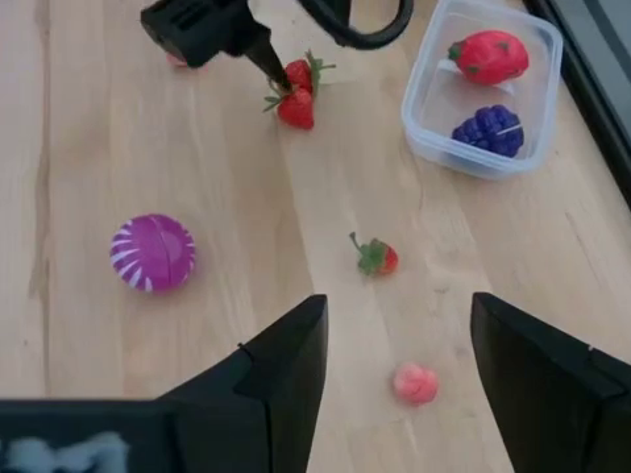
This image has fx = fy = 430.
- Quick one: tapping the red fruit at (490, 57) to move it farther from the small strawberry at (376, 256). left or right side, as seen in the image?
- left
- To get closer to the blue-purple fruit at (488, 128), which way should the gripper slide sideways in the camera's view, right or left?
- right
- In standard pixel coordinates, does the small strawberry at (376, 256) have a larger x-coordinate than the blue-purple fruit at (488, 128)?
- no
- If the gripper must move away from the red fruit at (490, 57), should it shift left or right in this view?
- left
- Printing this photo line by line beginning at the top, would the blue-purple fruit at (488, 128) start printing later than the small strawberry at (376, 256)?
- no
